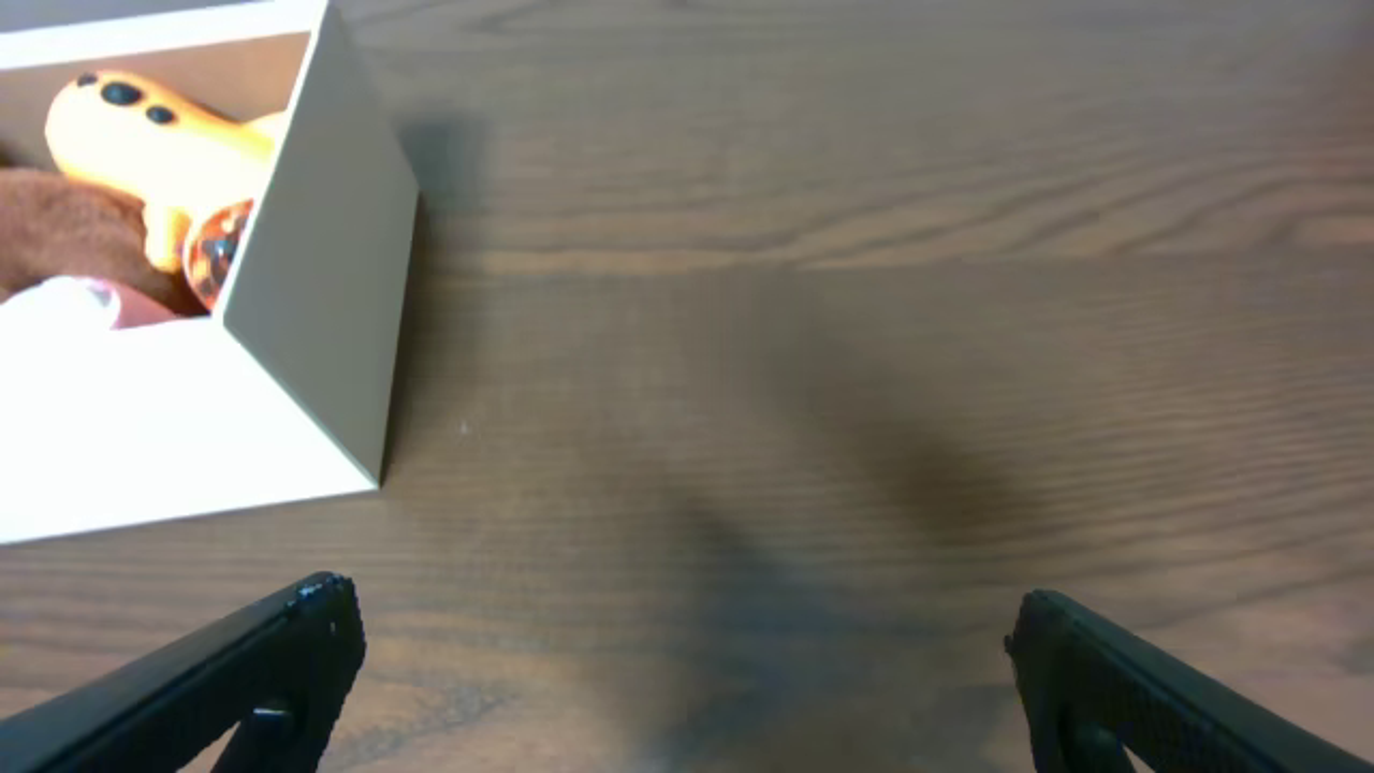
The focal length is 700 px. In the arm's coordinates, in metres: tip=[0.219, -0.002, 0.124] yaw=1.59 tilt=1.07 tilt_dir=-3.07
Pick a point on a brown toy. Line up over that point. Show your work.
Brown toy: at (69, 222)
Where the gripper would land: below the image
Error right in the image ≈ -0.236 m
Error up in the image ≈ 0.172 m
Image right, in the arm's axes = (cos(yaw), sin(yaw)) = (cos(1.59), sin(1.59)) = (-0.019, 1.000)
Image up, in the arm's axes = (-sin(yaw), cos(yaw)) = (-1.000, -0.019)
Move = error right × image right + error up × image up = -0.236 × (-0.019, 1.000) + 0.172 × (-1.000, -0.019) = (-0.168, -0.239) m
New position = tip + move = (0.219, -0.002) + (-0.168, -0.239) = (0.051, -0.241) m
Length of the move = √((-0.168)² + (-0.239)²) = 0.292 m
Lined up to begin with (within 0.02 m)? 0.292 ≥ 0.02, so no
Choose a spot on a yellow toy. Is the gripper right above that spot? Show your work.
Yellow toy: at (140, 142)
Where the gripper would land: below the image
Error right in the image ≈ -0.227 m
Error up in the image ≈ 0.215 m
Image right, in the arm's axes = (cos(yaw), sin(yaw)) = (cos(1.59), sin(1.59)) = (-0.019, 1.000)
Image up, in the arm's axes = (-sin(yaw), cos(yaw)) = (-1.000, -0.019)
Move = error right × image right + error up × image up = -0.227 × (-0.019, 1.000) + 0.215 × (-1.000, -0.019) = (-0.211, -0.231) m
New position = tip + move = (0.219, -0.002) + (-0.211, -0.231) = (0.008, -0.233) m
Length of the move = √((-0.211)² + (-0.231)²) = 0.313 m
Lined up (within 0.02 m)? 0.313 ≥ 0.02, so no
